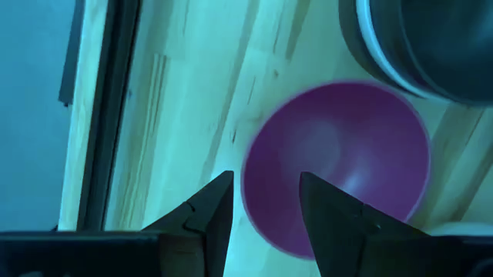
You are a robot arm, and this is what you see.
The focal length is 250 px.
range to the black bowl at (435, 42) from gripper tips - 24.0 cm
